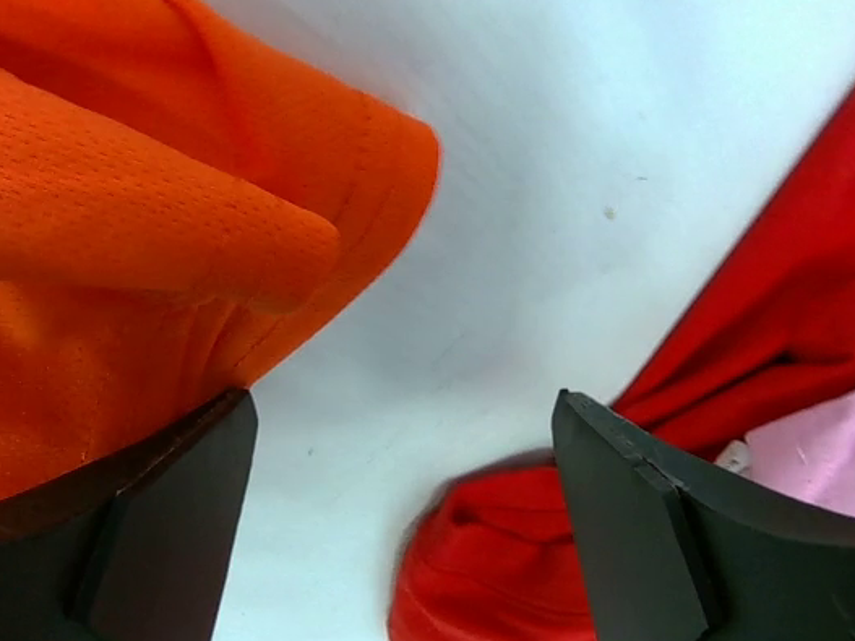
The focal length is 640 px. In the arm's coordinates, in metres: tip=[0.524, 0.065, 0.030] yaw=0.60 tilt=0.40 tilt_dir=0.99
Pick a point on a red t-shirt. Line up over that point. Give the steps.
Red t-shirt: pixel (812, 315)
Spot straight below the gripper: (373, 348)
Gap right in the image ~ 0.131 m
Gap up in the image ~ -0.014 m, after correcting for the viewing angle (in raw pixels, the point is above the landing spot)
Image right, in the arm's axes = (cos(yaw), sin(yaw)) = (cos(0.60), sin(0.60)) = (0.825, 0.565)
Image up, in the arm's axes = (-sin(yaw), cos(yaw)) = (-0.565, 0.825)
Move = gap right * image right + gap up * image up = 0.131 * (0.825, 0.565) + (-0.014) * (-0.565, 0.825) = (0.116, 0.062) m
New position = tip + move = (0.524, 0.065) + (0.116, 0.062) = (0.640, 0.127) m
Distance to move = sqrt(0.116**2 + 0.062**2) = 0.132 m
Already lined up (within 0.02 m)? 0.132 >= 0.02, so no
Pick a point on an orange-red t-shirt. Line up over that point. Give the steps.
Orange-red t-shirt: pixel (65, 250)
Spot straight below the gripper: (373, 348)
Gap right in the image ~ -0.051 m
Gap up in the image ~ 0.067 m
Image right, in the arm's axes = (cos(yaw), sin(yaw)) = (cos(0.60), sin(0.60)) = (0.825, 0.565)
Image up, in the arm's axes = (-sin(yaw), cos(yaw)) = (-0.565, 0.825)
Move = gap right * image right + gap up * image up = -0.051 * (0.825, 0.565) + 0.067 * (-0.565, 0.825) = (-0.080, 0.026) m
New position = tip + move = (0.524, 0.065) + (-0.080, 0.026) = (0.444, 0.091) m
Distance to move = sqrt((-0.080)**2 + 0.026**2) = 0.084 m
Already lined up (within 0.02 m)? 0.084 >= 0.02, so no
